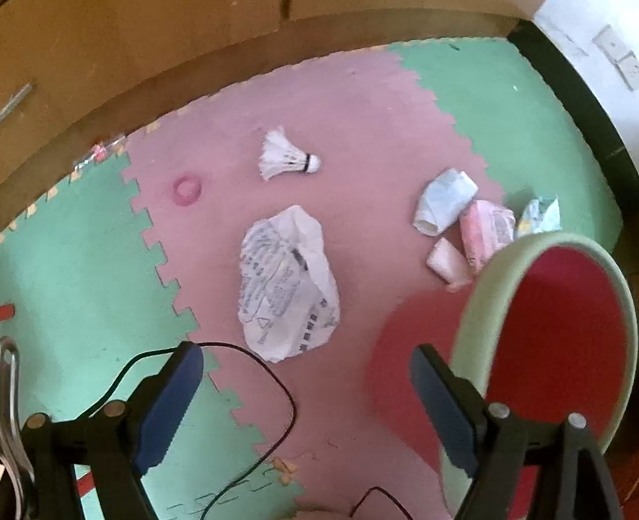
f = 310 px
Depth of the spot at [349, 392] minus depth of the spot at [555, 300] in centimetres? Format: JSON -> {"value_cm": 11.7}
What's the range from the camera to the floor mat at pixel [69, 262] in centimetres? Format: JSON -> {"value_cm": 34.1}
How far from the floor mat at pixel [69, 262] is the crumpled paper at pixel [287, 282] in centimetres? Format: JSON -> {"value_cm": 33.7}
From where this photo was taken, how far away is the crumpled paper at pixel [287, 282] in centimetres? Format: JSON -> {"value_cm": 33.4}
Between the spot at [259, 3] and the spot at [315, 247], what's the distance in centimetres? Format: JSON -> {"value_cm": 29.7}
